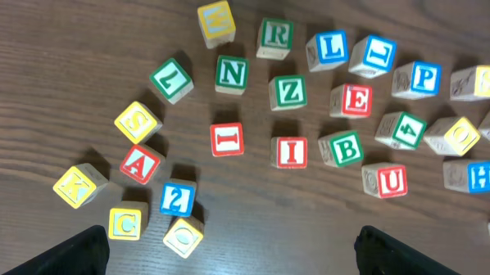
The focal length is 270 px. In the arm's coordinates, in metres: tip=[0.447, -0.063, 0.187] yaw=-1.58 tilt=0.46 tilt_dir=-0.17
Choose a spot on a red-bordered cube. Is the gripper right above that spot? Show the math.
Red-bordered cube: pixel (224, 132)
Going straight down, the gripper lands at: (214, 178)
Error right in the picture ≈ 0.010 m
Error up in the picture ≈ 0.049 m
Picture right, in the arm's axes = (cos(yaw), sin(yaw)) = (cos(-1.58), sin(-1.58)) = (-0.009, -1.000)
Picture up, in the arm's axes = (-sin(yaw), cos(yaw)) = (1.000, -0.009)
Move = error right * picture right + error up * picture up = 0.010 * (-0.009, -1.000) + 0.049 * (1.000, -0.009) = (0.049, -0.010) m
Target = tip + move = (0.447, -0.063) + (0.049, -0.010) = (0.496, -0.073) m
Length of the move = sqrt(0.049^2 + (-0.010)^2) = 0.050 m
Lined up (within 0.02 m)? 0.050 >= 0.02, so no
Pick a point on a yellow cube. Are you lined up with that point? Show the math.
Yellow cube: pixel (138, 123)
Going straight down, the gripper lands at: (214, 178)
Error right in the picture ≈ -0.073 m
Error up in the picture ≈ 0.056 m
Picture right, in the arm's axes = (cos(yaw), sin(yaw)) = (cos(-1.58), sin(-1.58)) = (-0.009, -1.000)
Picture up, in the arm's axes = (-sin(yaw), cos(yaw)) = (1.000, -0.009)
Move = error right * picture right + error up * picture up = -0.073 * (-0.009, -1.000) + 0.056 * (1.000, -0.009) = (0.057, 0.072) m
Target = tip + move = (0.447, -0.063) + (0.057, 0.072) = (0.504, 0.009) m
Length of the move = sqrt(0.057^2 + 0.072^2) = 0.092 m
Lined up (within 0.02 m)? 0.092 >= 0.02, so no
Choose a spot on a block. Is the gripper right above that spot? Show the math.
Block: pixel (81, 183)
Going straight down, the gripper lands at: (214, 178)
Error right in the picture ≈ -0.125 m
Error up in the picture ≈ -0.002 m
Picture right, in the arm's axes = (cos(yaw), sin(yaw)) = (cos(-1.58), sin(-1.58)) = (-0.009, -1.000)
Picture up, in the arm's axes = (-sin(yaw), cos(yaw)) = (1.000, -0.009)
Move = error right * picture right + error up * picture up = -0.125 * (-0.009, -1.000) + (-0.002) * (1.000, -0.009) = (-0.001, 0.125) m
Target = tip + move = (0.447, -0.063) + (-0.001, 0.125) = (0.446, 0.062) m
Length of the move = sqrt((-0.001)^2 + 0.125^2) = 0.125 m
Lined up (within 0.02 m)? 0.125 >= 0.02, so no
